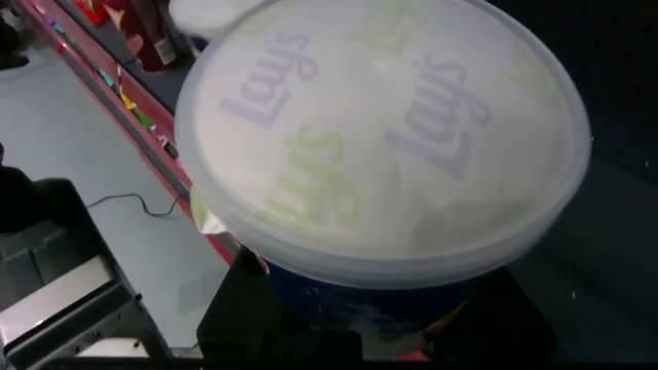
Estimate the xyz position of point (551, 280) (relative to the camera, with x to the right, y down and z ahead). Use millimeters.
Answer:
(202, 86, 305)

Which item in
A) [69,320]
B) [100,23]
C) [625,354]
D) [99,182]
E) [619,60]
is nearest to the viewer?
[625,354]

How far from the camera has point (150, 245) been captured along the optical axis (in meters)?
1.364

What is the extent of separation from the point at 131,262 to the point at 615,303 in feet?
4.819

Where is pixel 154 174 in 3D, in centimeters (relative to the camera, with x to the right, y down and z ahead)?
(-78.0, -4.6, 153.2)

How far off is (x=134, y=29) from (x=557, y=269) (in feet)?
1.933

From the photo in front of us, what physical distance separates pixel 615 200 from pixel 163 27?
61.1 centimetres

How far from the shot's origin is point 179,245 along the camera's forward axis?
4.441 ft

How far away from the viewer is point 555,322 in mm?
284

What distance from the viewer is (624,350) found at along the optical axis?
0.270 m

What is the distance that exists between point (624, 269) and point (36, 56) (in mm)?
2810

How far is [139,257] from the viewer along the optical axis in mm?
1338

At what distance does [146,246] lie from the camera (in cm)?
136.3

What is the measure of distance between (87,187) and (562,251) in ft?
5.765

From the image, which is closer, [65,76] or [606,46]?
[606,46]

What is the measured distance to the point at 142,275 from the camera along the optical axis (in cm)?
129.7

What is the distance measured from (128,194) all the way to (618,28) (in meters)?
1.650

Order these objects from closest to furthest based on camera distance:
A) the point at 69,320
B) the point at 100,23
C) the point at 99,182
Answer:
the point at 69,320, the point at 100,23, the point at 99,182

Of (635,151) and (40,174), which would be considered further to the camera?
(40,174)

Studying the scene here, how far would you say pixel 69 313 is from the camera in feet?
1.506

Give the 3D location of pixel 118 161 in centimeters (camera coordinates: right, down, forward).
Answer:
(-97.5, -10.5, 158.2)

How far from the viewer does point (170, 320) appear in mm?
1200

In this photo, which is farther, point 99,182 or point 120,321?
point 99,182
